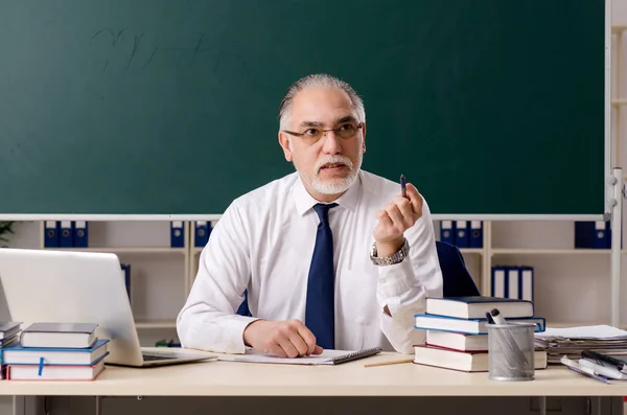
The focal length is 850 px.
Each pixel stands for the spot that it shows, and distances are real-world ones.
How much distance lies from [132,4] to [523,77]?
64.5 inches

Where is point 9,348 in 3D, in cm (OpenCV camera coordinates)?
(-55, 26, 156)

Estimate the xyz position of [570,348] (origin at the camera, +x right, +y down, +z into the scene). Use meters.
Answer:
(0.53, 0.29, 1.76)

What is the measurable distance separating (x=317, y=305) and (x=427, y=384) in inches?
32.5

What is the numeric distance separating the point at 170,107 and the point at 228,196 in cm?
44

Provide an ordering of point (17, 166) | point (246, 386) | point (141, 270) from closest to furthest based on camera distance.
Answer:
point (246, 386) < point (17, 166) < point (141, 270)

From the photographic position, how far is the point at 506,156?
356cm

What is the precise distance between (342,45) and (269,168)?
59cm

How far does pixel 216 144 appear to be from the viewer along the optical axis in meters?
3.53

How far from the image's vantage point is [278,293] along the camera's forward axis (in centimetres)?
243

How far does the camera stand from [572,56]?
352cm

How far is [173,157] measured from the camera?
3.52 meters

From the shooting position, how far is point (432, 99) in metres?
3.54

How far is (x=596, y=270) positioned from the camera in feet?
19.1

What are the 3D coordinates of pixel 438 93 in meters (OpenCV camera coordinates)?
(0.52, -0.47, 3.54)

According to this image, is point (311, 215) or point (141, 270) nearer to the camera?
point (311, 215)

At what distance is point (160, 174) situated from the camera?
3518mm

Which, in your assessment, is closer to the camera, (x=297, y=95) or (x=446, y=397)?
(x=446, y=397)

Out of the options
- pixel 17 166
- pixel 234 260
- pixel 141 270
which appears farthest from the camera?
pixel 141 270

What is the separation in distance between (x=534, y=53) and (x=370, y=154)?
798mm

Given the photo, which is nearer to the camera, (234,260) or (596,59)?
(234,260)

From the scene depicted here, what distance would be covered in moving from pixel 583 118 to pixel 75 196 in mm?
2122

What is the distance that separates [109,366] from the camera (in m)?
1.72
